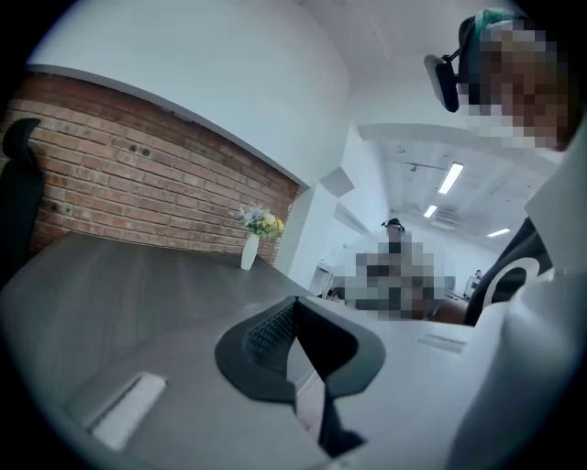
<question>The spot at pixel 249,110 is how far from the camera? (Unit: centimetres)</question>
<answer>54.7</answer>
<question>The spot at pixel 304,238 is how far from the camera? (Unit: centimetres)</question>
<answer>107.2</answer>
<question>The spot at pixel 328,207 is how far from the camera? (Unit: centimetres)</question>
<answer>119.8</answer>
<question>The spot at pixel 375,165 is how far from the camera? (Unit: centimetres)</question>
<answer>209.7</answer>
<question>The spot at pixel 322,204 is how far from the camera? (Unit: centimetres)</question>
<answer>112.6</answer>
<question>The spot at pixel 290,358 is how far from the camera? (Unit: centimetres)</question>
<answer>28.7</answer>
